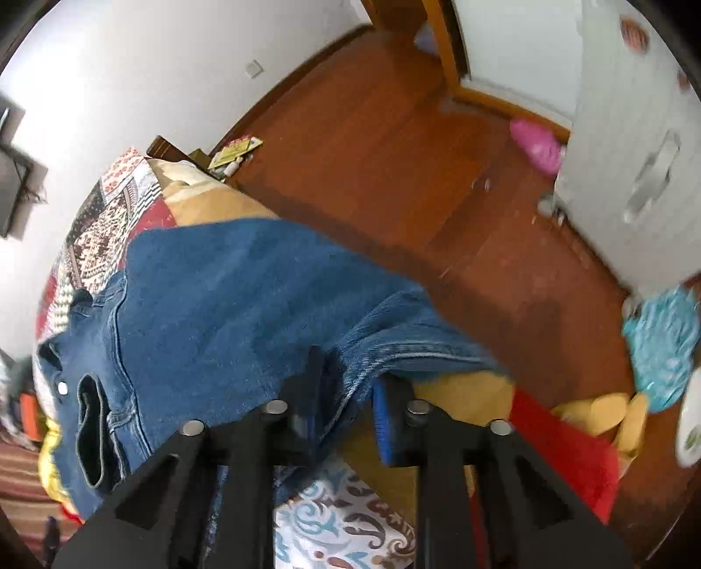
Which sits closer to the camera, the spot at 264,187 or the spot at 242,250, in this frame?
The spot at 242,250

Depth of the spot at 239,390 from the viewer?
Approx. 110 mm

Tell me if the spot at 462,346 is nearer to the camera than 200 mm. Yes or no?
Yes

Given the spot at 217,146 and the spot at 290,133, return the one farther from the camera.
The spot at 217,146

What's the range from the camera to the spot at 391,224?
Approx. 732 mm

